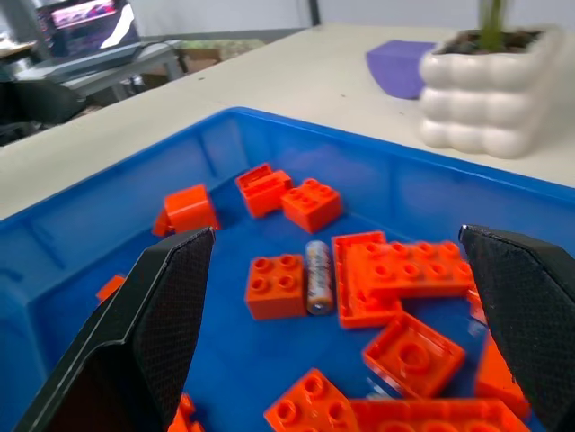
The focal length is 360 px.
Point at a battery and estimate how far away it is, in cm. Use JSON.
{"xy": [315, 275], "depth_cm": 20.2}
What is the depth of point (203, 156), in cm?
31.9
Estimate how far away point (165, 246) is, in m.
0.081
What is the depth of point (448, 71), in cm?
25.0
